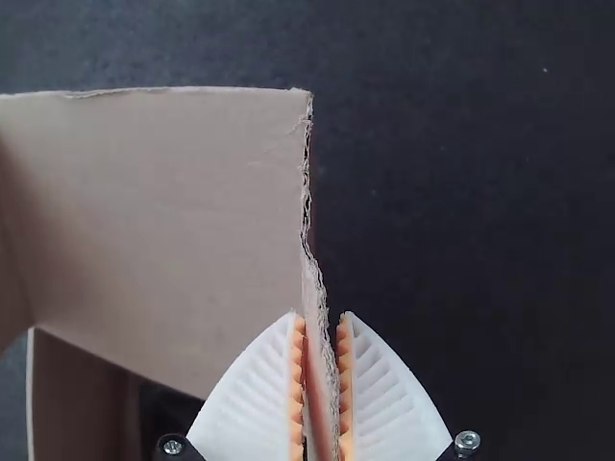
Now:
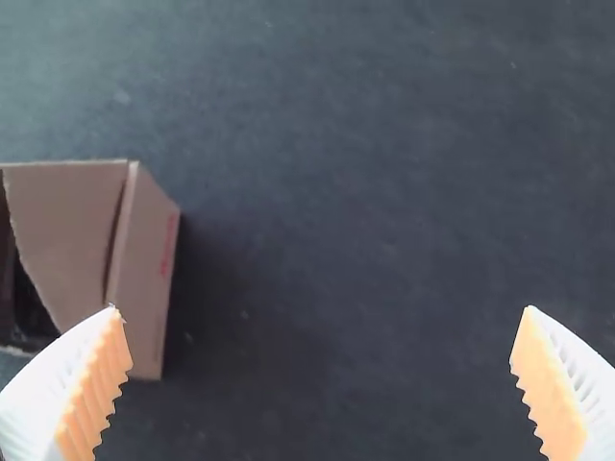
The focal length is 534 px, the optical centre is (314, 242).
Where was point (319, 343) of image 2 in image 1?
out of view
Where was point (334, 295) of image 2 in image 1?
out of view
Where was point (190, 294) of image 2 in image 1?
out of view
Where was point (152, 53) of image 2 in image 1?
[357, 85]
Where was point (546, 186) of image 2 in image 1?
out of view
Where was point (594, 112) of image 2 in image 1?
out of view
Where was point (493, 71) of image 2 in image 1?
out of view
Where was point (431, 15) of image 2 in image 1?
out of view
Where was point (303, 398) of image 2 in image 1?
out of view
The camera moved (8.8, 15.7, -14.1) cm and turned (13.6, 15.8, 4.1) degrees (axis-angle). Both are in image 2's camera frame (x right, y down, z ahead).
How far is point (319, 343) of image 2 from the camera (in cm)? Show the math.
Match in image 1: out of view, so can't triangulate
Estimated depth ≈ 35.0 cm
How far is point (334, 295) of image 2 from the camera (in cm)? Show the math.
Match in image 1: out of view, so can't triangulate
Estimated depth ≈ 35.9 cm
